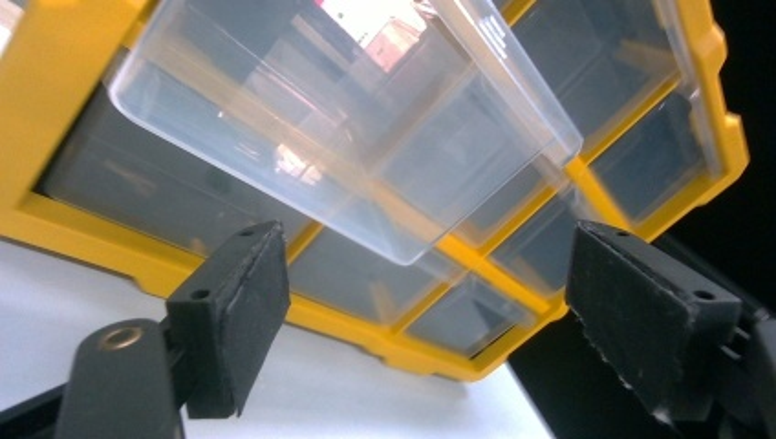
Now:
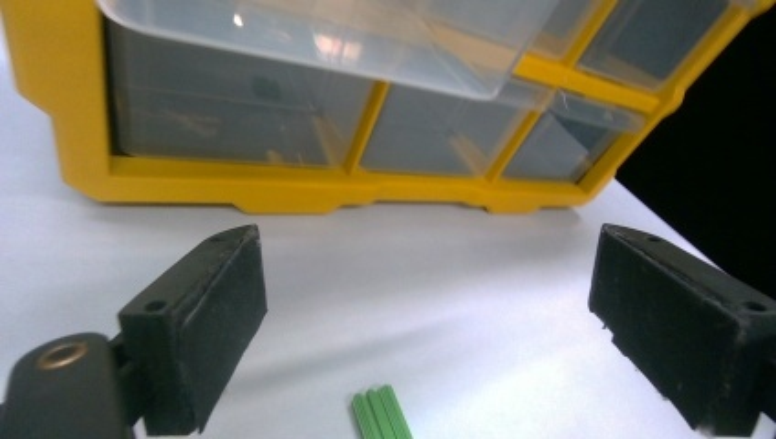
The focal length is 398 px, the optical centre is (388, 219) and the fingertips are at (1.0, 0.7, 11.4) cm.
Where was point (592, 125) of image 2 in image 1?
[492, 310]
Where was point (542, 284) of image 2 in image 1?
out of view
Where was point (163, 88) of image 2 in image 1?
[121, 150]
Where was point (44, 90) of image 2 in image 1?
out of view
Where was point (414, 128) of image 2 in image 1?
[339, 264]
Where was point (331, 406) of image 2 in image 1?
out of view
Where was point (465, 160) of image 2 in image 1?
[377, 306]
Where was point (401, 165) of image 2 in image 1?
[316, 293]
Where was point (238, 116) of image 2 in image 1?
[180, 195]
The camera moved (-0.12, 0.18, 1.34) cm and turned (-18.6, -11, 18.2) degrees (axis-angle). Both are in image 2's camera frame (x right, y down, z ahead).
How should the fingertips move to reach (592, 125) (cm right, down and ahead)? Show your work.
Match in image 1: (492, 310)
Lens distortion: small
With the camera's turn undone = (492, 310) rotated by (18.6, 11, -18.2) degrees = (582, 130)
Shift in x = 582 - 592 = -10 px
Pixels from centre = 582 - 388 = 194 px
Depth = (focal length * move right - pixels from centre * move ahead) / shift = (398 * (-0.12) - 194 * 1.34) / (-10) = (-47.76 - 259.96) / (-10) = -307.72 / (-10) = 30.8 cm
Right of the camera ≈ 15.9 cm
Down from the camera ≈ -7.4 cm
Offset = (right, down, depth) - fingertips = (15.9, -7.4, 30.8) - (1.0, 0.7, 11.4) = (14.9, -8.1, 19.4) cm
Between the fingers? no
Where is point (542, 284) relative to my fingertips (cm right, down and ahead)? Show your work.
Match in image 1: out of view, so can't triangulate
Depth by eye ≈ 28.1 cm
Right of the camera = (x - centre x) * depth / focal length = (542 - 388) * 28.1 / 398 = 10.9 cm
Down from the camera = (y - centre y) * depth / focal length = (284 - 219) * 28.1 / 398 = 4.6 cm
Offset = (right, down, depth) - fingertips = (10.9, 4.6, 28.1) - (1.0, 0.7, 11.4) = (9.9, 3.9, 16.7) cm
Between the fingers? no
